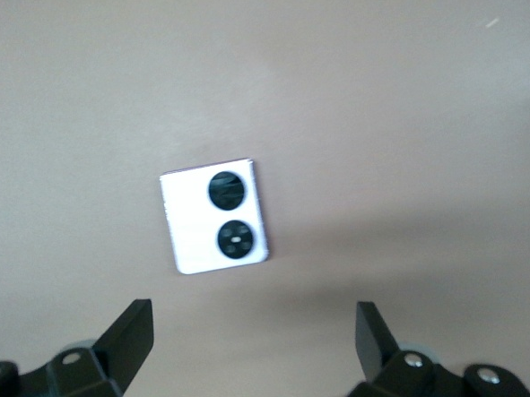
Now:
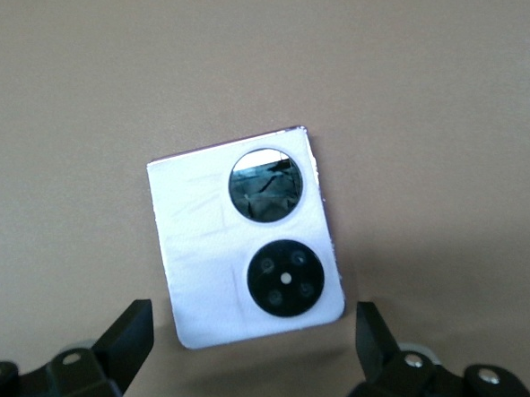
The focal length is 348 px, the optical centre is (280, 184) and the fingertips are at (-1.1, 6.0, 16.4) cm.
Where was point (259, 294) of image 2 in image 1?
[222, 247]
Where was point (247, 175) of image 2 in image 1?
[218, 184]
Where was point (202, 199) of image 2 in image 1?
[193, 196]
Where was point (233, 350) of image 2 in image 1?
[209, 275]
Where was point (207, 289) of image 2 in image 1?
[195, 244]
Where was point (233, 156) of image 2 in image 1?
[210, 174]
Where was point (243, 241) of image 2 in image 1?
[214, 220]
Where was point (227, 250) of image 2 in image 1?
[206, 224]
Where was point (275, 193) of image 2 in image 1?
[232, 195]
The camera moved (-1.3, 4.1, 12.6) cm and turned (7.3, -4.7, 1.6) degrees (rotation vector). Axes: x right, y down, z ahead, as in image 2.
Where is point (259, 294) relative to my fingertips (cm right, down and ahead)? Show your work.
In image 1: (222, 247)
Lens distortion: small
Corrected for the turn = (222, 247) rotated by (-7.3, 4.7, -1.6) degrees = (252, 295)
Shift in x = 252 - 259 = -7 px, too small to triangulate
Depth by eye: about 14.4 cm
Right of the camera = (x - centre x) * depth / focal length = (259 - 280) * 14.4 / 348 = -0.9 cm
Down from the camera = (y - centre y) * depth / focal length = (294 - 184) * 14.4 / 348 = 4.6 cm
Offset = (right, down, depth) - fingertips = (-0.9, 4.6, 14.4) - (-1.1, 6.0, 16.4) = (0.2, -1.4, -2.0) cm
Is that point where the fingertips would close? maybe
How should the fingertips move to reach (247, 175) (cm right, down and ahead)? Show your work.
In image 1: (218, 184)
Lens distortion: small
Corrected for the turn = (218, 184) rotated by (-7.3, 4.7, -1.6) degrees = (247, 230)
Shift in y = 230 - 175 = 55 px
Pixels from centre = 230 - 184 = 46 px
Depth = (focal length * move down - pixels from centre * move ahead) / shift = (348 * 4.1 - 46 * 12.6) / 55 = (1426.8 - 579.6) / 55 = 847.2 / 55 = 15.4 cm
Right of the camera = (x - centre x) * depth / focal length = (247 - 280) * 15.4 / 348 = -1.5 cm
Down from the camera = (y - centre y) * depth / focal length = (175 - 184) * 15.4 / 348 = -0.4 cm
Offset = (right, down, depth) - fingertips = (-1.5, -0.4, 15.4) - (-1.1, 6.0, 16.4) = (-0.4, -6.4, -1.0) cm
Is that point where the fingertips would close? no
